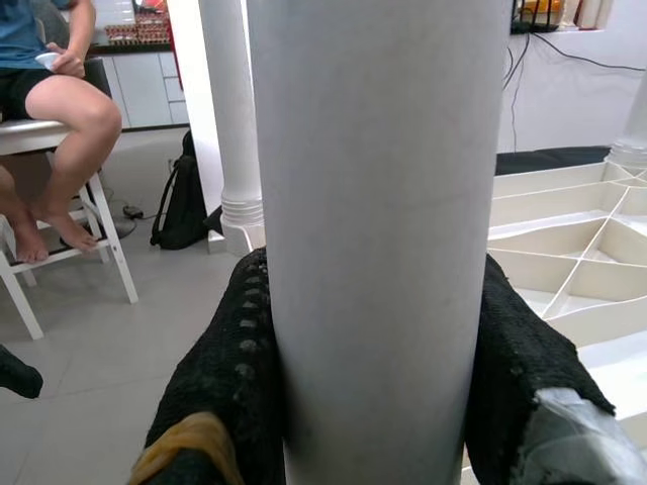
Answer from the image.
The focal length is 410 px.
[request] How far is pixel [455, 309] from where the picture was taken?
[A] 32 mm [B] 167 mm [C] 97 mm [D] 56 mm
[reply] D
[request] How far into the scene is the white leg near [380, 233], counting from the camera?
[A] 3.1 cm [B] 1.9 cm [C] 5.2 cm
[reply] C
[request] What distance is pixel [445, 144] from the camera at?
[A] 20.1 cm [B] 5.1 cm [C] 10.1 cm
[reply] B
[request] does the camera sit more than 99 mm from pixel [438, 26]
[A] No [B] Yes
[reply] A
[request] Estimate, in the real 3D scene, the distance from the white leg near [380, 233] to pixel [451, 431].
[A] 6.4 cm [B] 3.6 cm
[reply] B
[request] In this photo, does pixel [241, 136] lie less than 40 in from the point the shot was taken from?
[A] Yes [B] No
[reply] A
